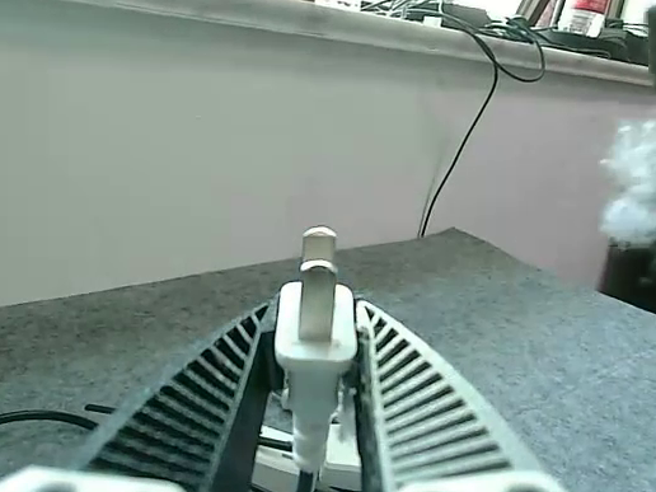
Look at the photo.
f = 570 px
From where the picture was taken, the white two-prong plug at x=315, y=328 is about 114 millimeters away.
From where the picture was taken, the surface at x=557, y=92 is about 874 millimeters away.
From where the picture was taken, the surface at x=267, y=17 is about 521 millimeters away.
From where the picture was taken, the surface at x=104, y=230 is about 505 millimeters away.
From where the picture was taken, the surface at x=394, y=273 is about 724 millimeters away.
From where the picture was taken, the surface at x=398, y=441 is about 88 millimeters away.
